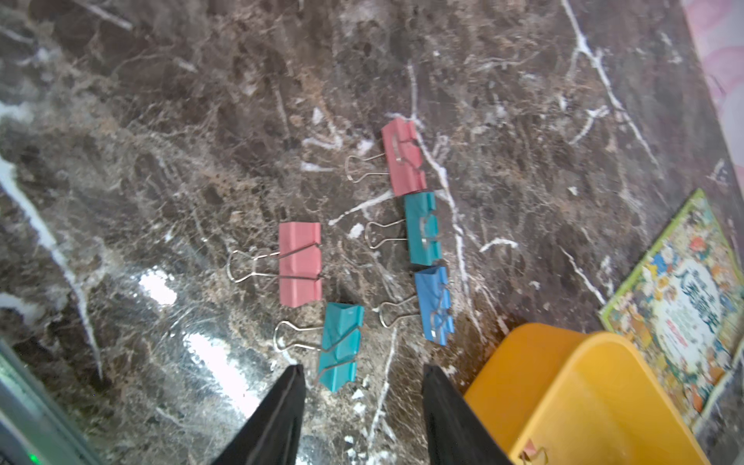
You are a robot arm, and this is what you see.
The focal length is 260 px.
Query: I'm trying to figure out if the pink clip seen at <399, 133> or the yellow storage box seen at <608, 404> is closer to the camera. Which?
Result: the pink clip
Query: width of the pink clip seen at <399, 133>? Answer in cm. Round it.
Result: 3 cm
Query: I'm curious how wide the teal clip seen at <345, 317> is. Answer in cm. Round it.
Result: 3 cm
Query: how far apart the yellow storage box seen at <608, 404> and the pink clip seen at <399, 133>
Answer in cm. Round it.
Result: 32 cm
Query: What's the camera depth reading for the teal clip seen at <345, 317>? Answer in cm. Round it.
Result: 17 cm
